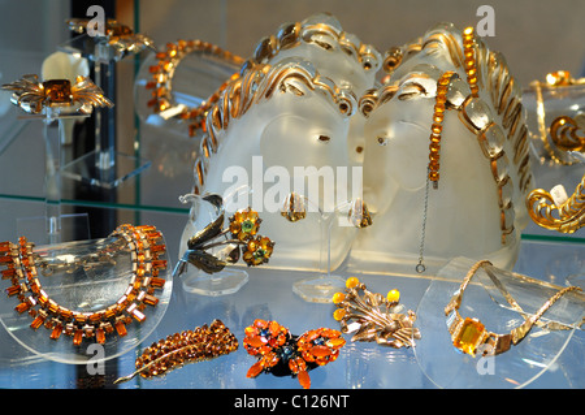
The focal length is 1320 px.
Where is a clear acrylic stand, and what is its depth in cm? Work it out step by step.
Pixel: (104, 150)
Edge pixels: (95, 39), (108, 187)
Size in the image = √((108 − 95)² + (187 − 39)²) = 149 px
Physical size ≈ 11.8 cm
Depth = focal length × physical size ÷ size in the image = 1320 × 11.8 ÷ 149 = 104.5 cm
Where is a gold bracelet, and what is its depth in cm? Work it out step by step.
Pixel: (476, 329)
Edge pixels: (449, 328), (580, 290)
Size in the image = √((580 − 449)² + (328 − 290)²) = 136 px
Physical size ≈ 7.4 cm
Depth = focal length × physical size ÷ size in the image = 1320 × 7.4 ÷ 136 = 71.8 cm
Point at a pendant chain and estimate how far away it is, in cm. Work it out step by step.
Pixel: (424, 228)
Edge pixels: (420, 272), (428, 168)
Size in the image = √((428 − 420)² + (272 − 168)²) = 104 px
Physical size ≈ 6.6 cm
Depth = focal length × physical size ÷ size in the image = 1320 × 6.6 ÷ 104 = 83.8 cm
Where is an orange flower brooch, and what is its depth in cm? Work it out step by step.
Pixel: (290, 350)
Edge pixels: (245, 348), (338, 351)
Size in the image = √((338 − 245)² + (351 − 348)²) = 93 px
Physical size ≈ 5.2 cm
Depth = focal length × physical size ÷ size in the image = 1320 × 5.2 ÷ 93 = 73.8 cm
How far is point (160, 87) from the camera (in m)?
1.059
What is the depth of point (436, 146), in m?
0.808
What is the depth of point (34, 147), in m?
1.022
